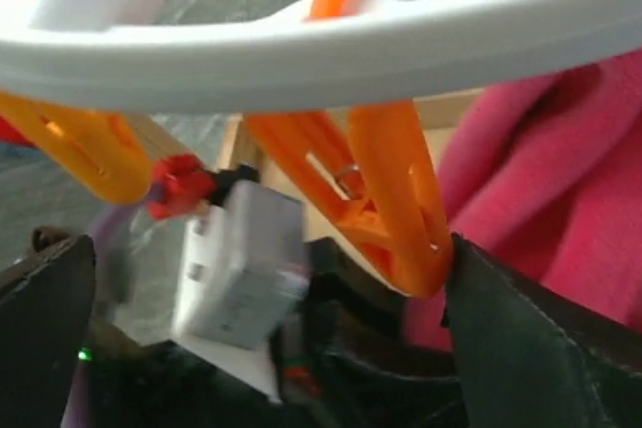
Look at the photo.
Work out how far left or right the orange clip at x=383, y=205 is from the claw. Report lengths in m. Leave out the unit. Use signs: + is left.
=> -0.024
Tell me the distance from the viewpoint to the orange clip at x=383, y=205. Report lengths in m. Leave out the unit.
=> 0.124
